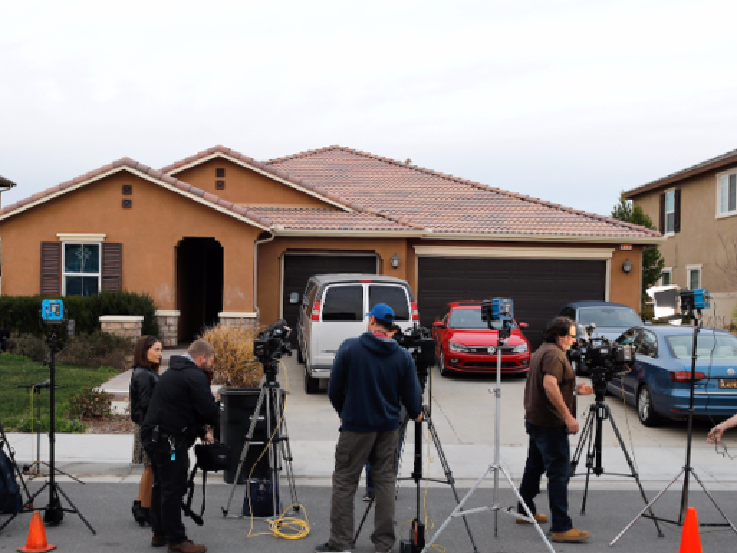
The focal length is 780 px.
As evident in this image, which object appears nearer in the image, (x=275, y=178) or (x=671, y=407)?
(x=671, y=407)

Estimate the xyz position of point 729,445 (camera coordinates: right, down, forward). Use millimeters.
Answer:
(4979, 2350, 11014)

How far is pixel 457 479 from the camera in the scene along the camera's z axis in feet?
29.2

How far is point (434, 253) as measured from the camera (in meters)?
19.4

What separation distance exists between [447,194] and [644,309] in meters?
7.34

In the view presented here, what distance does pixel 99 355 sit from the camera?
612 inches

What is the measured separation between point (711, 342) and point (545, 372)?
21.8ft

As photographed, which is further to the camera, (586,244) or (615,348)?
(586,244)

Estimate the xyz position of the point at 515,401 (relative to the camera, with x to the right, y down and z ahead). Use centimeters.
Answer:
(255, 218, 1369)

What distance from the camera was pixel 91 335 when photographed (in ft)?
52.5

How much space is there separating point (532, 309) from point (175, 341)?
872 cm

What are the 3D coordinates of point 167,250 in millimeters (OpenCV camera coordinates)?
(-4640, -599, 17776)

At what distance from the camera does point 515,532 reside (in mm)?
6922

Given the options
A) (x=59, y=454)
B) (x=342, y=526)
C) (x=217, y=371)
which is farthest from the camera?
(x=217, y=371)

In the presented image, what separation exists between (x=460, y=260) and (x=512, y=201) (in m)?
3.86

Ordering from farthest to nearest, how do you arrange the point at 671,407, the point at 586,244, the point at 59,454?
the point at 586,244 → the point at 671,407 → the point at 59,454

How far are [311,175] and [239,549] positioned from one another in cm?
1864

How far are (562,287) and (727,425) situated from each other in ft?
42.1

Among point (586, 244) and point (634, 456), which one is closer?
point (634, 456)

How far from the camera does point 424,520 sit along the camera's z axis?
6.87m

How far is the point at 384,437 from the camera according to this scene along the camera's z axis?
6180 mm

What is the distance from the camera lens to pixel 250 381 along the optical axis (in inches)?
537

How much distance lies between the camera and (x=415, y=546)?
617 centimetres
